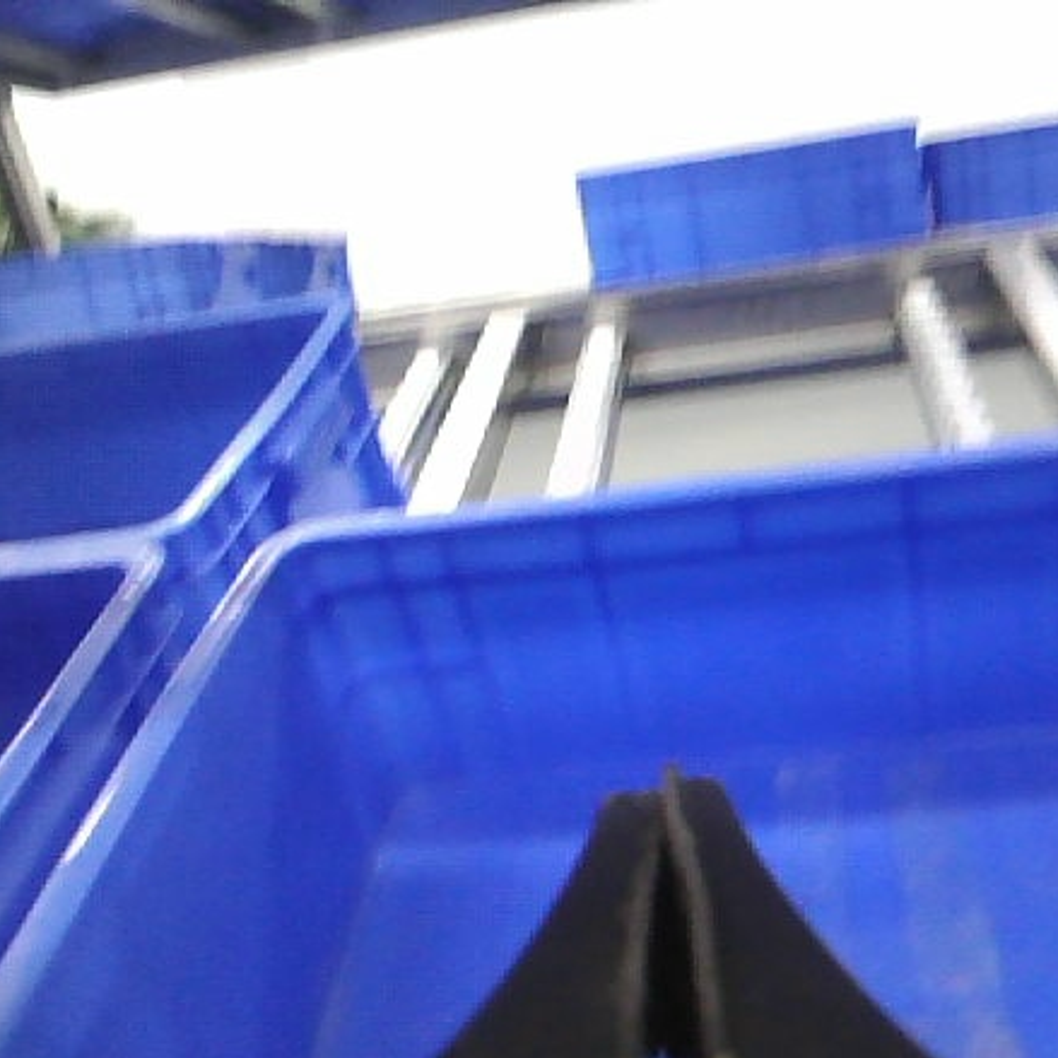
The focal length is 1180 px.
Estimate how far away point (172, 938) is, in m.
0.402
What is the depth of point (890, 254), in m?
1.154
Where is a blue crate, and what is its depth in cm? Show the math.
Pixel: (844, 194)
Opposite edges: (590, 234), (921, 184)
Apparent span = √((921 - 590)² + (234 - 184)²) = 335 px
Real span ≈ 42.0 cm
Distance from the camera = focal length · real span / apparent span = 1180 · 42.0 / 335 = 147.9 cm
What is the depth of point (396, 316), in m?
1.229
